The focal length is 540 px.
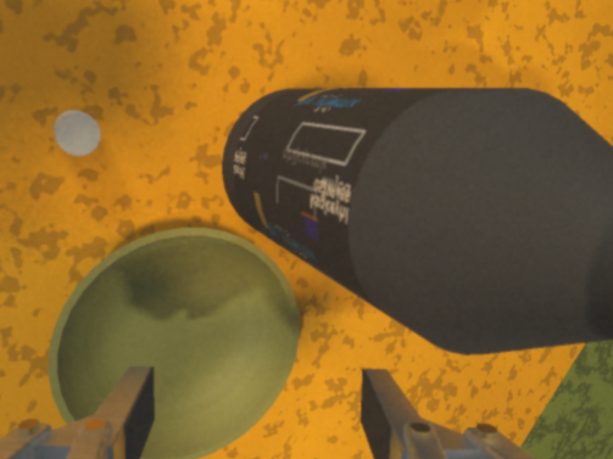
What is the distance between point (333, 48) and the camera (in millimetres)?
229

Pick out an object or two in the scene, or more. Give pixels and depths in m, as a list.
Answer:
- cap (77, 133): 0.172 m
- bowl (183, 329): 0.224 m
- bottle (472, 217): 0.109 m

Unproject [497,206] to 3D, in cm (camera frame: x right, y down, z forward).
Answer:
(3.6, -0.5, 10.7)

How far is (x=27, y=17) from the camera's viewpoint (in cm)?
17.4

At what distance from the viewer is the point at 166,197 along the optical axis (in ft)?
0.69

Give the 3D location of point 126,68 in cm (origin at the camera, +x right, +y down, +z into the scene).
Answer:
(-6.7, -6.0, 19.3)

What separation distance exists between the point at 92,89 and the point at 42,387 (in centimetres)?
11.9

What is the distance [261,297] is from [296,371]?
5.2cm

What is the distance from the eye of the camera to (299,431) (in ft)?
0.89

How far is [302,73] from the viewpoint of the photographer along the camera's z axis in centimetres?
22.6

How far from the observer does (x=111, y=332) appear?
21.0 centimetres

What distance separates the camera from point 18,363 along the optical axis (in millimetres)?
200

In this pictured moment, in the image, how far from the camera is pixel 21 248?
0.626 ft
